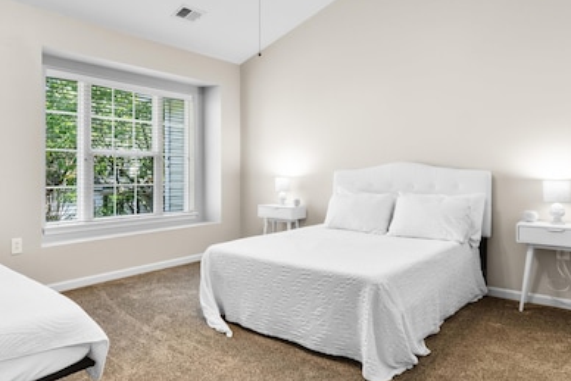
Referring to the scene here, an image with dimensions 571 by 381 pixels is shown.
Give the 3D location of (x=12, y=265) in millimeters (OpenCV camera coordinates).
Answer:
(-2108, 584, 3275)

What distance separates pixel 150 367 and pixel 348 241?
168cm

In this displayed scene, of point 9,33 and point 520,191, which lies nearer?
point 9,33

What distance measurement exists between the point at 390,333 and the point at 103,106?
3.29 m

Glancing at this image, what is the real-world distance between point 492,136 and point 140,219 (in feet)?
11.0

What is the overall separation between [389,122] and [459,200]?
3.45 ft

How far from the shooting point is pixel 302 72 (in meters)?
4.92

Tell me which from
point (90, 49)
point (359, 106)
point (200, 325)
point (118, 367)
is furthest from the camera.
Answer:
point (359, 106)

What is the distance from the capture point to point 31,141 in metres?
3.33

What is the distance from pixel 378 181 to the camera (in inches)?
173

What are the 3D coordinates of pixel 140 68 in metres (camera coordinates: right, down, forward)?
(-1.41, -1.19, 4.18)

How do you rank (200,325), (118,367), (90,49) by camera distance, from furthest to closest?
(90,49) → (200,325) → (118,367)

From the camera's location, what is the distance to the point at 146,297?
3540 millimetres

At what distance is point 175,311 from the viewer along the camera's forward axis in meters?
3.27

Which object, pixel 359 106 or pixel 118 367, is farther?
pixel 359 106

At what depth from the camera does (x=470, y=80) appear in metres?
4.04

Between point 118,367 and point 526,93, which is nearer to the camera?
point 118,367

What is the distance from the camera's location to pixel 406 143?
172 inches

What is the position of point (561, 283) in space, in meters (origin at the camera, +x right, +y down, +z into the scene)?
(2.04, 0.69, 3.77)

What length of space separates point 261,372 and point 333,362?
0.41 metres

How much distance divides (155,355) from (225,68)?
11.6ft

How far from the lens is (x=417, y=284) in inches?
111

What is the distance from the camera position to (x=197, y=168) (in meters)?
5.27
